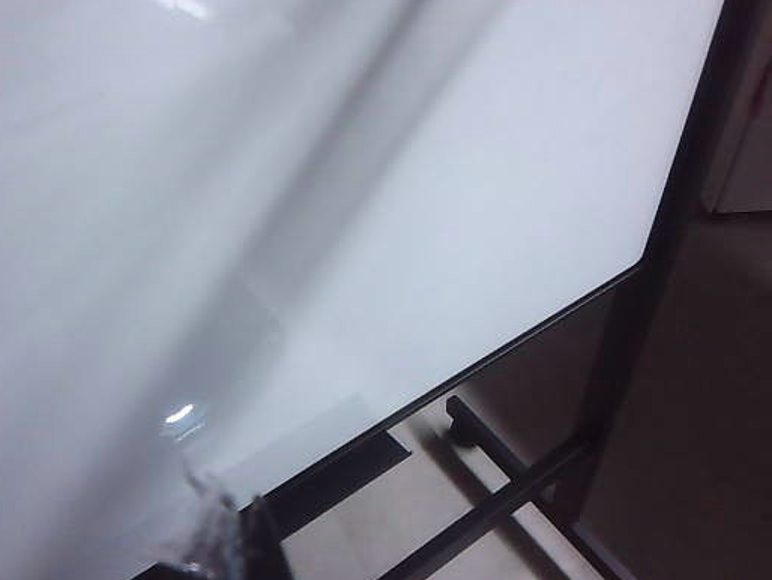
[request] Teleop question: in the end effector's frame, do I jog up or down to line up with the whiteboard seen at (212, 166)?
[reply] Down
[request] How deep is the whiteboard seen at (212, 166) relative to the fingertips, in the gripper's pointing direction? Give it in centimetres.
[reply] 24.9 cm
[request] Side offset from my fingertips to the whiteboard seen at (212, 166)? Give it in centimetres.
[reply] Left: 3.9 cm
